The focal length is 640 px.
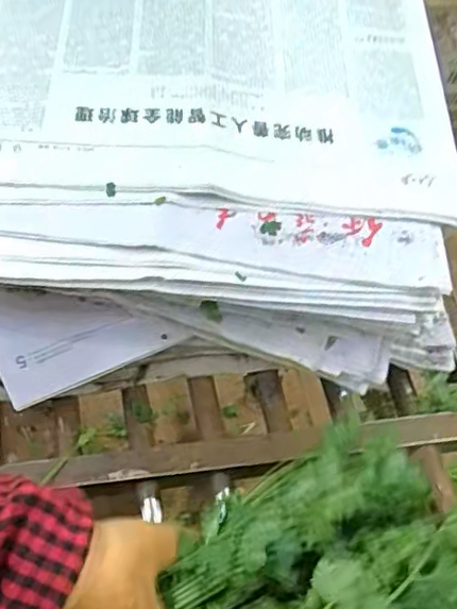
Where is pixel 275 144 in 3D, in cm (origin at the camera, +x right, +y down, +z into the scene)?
(3.5, -12.1, 50.3)

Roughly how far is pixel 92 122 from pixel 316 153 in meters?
0.170

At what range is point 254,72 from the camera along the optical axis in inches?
21.01

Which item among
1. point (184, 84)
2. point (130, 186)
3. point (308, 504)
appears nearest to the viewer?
point (308, 504)

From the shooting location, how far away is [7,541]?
0.313 metres

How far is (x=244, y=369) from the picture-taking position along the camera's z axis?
1.812 feet

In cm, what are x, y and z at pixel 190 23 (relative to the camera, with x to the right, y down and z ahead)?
(-3.3, -23.2, 55.1)

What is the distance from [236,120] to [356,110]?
105 millimetres

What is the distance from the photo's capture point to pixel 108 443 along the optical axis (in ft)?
1.626

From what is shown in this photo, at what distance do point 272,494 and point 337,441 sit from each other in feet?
0.203

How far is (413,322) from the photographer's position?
18.18 inches

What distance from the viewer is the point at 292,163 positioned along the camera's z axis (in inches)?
19.52

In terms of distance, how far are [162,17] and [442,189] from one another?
0.273 m

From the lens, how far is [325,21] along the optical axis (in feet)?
1.946

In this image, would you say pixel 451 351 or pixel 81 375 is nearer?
pixel 81 375

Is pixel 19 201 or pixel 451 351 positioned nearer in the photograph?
pixel 19 201

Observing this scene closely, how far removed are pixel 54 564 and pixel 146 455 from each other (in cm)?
17.3

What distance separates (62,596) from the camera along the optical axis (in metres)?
0.319

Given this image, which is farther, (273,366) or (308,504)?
(273,366)

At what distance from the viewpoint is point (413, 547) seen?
0.380 m

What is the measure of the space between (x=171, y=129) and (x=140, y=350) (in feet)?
0.551

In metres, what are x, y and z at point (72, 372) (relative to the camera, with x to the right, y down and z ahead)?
(-0.120, 0.053, 0.475)

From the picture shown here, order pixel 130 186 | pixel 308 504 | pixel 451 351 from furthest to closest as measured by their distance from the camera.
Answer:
pixel 451 351 > pixel 130 186 > pixel 308 504
